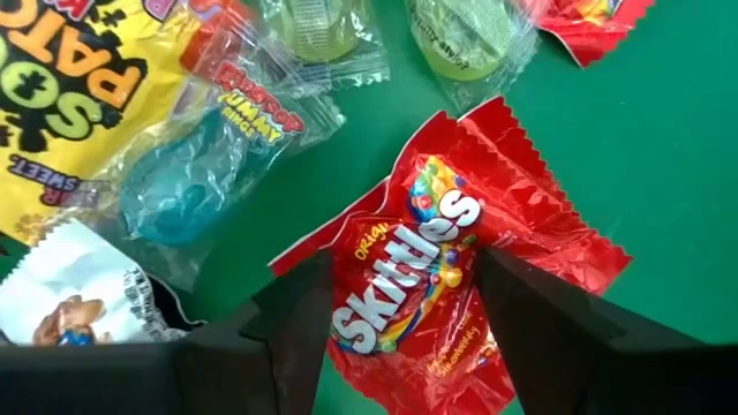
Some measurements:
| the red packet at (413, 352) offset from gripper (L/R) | 0.3cm to the right |
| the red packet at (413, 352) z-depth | 10.7cm |
